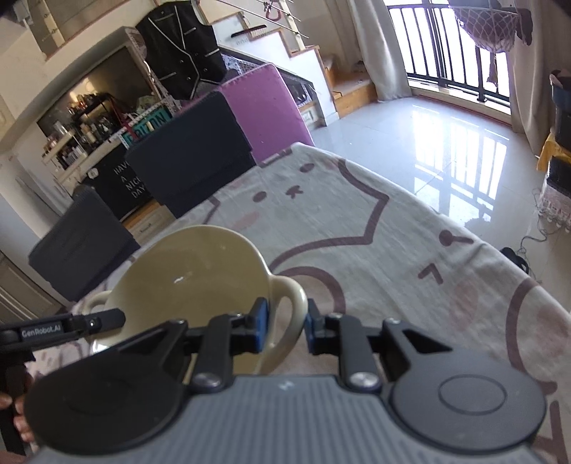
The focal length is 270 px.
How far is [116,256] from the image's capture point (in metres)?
0.833

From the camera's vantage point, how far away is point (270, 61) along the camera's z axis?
1.643 metres

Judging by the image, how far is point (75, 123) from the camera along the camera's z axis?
4.500ft

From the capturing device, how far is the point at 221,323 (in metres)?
0.092

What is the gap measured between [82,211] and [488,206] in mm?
1783

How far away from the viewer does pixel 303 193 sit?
38.6cm

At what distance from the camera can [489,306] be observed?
184 mm

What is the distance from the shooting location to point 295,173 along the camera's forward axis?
427mm

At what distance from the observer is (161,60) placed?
126.4 cm

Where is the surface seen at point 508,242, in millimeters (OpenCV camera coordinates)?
(1052, -9, 920)

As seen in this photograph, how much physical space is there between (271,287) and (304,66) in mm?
2161

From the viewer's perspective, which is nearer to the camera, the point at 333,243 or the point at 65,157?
the point at 333,243

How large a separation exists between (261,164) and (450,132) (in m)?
1.794

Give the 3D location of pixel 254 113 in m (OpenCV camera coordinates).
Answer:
(-0.183, -0.851, 1.582)

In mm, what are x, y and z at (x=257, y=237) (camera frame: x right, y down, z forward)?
(-35, -10, 363)

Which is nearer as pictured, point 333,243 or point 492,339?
point 492,339

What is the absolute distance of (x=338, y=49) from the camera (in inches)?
87.45

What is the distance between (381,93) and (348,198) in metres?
2.399

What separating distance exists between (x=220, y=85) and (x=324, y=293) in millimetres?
1638

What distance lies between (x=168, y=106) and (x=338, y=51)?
1880 mm

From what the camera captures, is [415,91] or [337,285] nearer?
[337,285]

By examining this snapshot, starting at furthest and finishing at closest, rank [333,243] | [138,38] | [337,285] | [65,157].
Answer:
[65,157] > [138,38] > [333,243] > [337,285]

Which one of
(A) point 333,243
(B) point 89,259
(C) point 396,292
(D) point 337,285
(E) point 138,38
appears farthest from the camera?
(E) point 138,38
